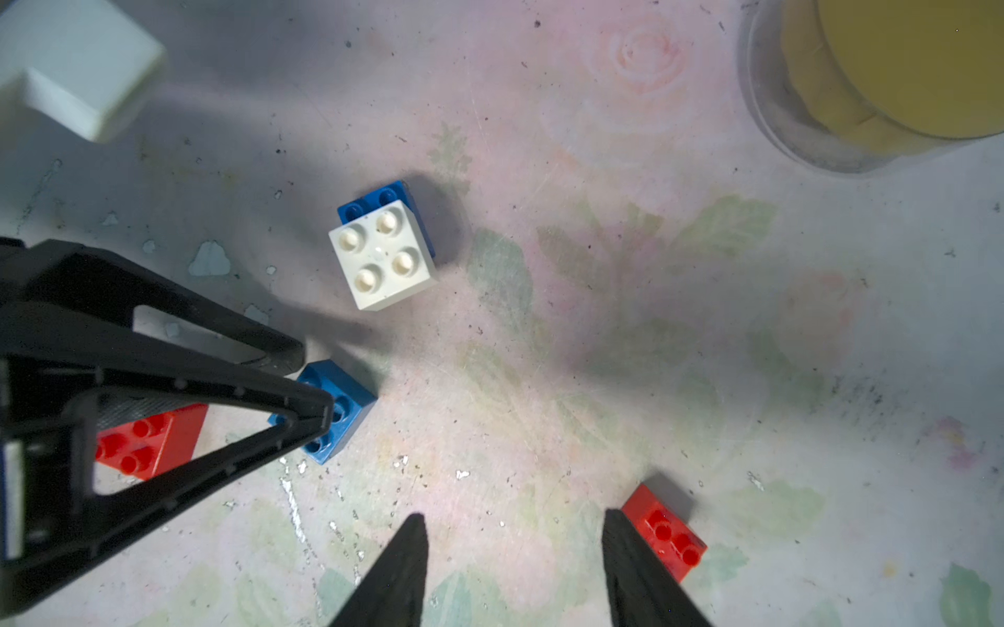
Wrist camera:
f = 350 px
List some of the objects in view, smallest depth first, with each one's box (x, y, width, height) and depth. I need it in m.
- clear plastic container: [741, 0, 263, 175]; 0.142 m
- white toy brick: [328, 200, 110, 111]; 0.143 m
- blue toy brick: [337, 180, 98, 78]; 0.162 m
- red toy brick: [622, 484, 85, 99]; 0.163 m

